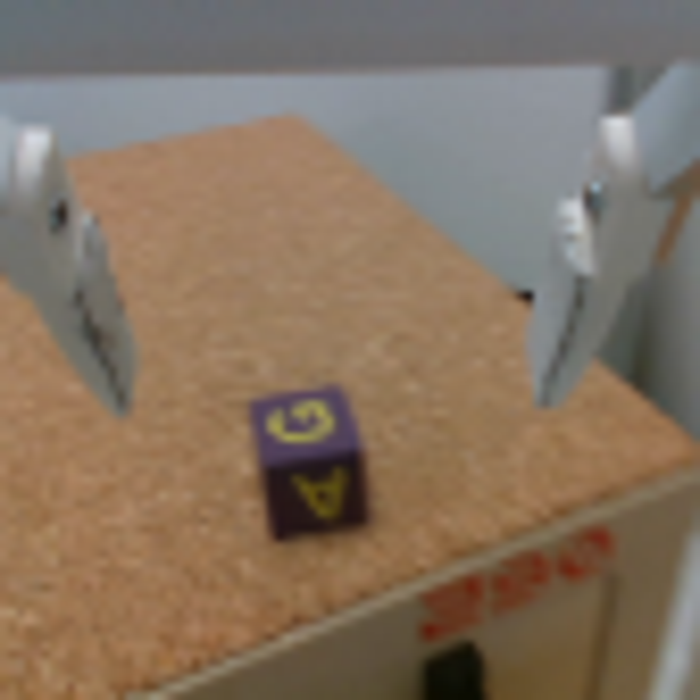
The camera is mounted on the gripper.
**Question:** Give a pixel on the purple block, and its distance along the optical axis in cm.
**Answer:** <304, 470>, 28.2 cm

